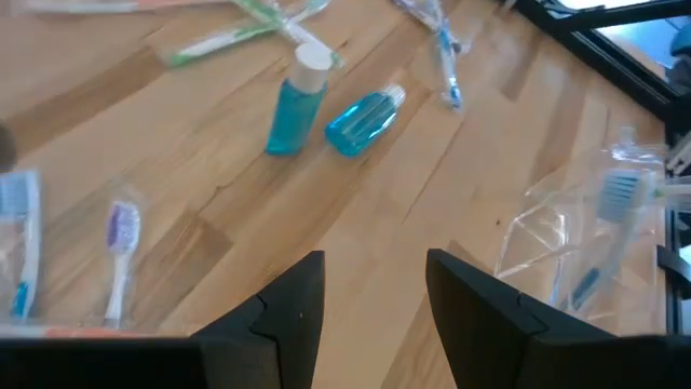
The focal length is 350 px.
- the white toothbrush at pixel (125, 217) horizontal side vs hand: left
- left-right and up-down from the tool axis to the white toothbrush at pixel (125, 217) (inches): 5.7 left and 1.1 down
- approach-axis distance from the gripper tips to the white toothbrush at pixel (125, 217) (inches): 3.9
